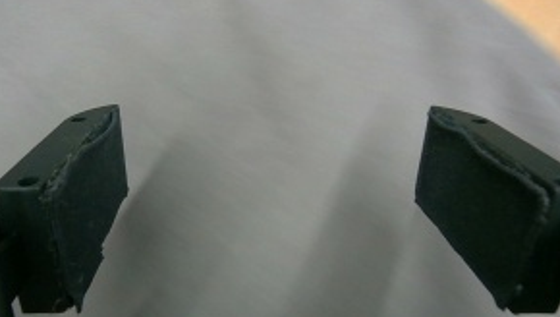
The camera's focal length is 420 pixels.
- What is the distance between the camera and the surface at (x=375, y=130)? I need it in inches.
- 6.1 inches, roughly.
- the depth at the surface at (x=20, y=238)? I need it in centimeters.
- That's 6.9 centimeters.
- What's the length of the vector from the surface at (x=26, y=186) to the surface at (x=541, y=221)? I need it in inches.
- Around 3.5 inches.
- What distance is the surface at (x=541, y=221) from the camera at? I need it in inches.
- 3.0 inches or so.
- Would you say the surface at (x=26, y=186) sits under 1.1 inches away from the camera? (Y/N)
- N
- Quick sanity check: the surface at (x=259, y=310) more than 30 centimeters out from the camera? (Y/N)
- N
